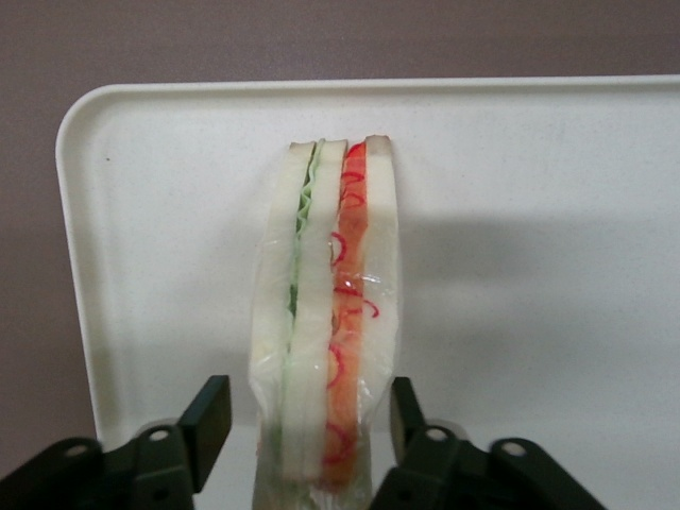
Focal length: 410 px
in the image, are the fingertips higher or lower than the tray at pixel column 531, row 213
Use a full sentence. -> The fingertips are lower in the image.
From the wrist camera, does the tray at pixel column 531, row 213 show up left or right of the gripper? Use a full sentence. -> For alignment with the tray at pixel column 531, row 213, the direction of travel is right.
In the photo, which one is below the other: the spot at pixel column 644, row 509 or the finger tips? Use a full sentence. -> The spot at pixel column 644, row 509 appears below the finger tips in the photo.
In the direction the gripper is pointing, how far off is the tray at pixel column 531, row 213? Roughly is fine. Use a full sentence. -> To be level with the tray at pixel column 531, row 213, the gripper must still advance 4 centimetres.
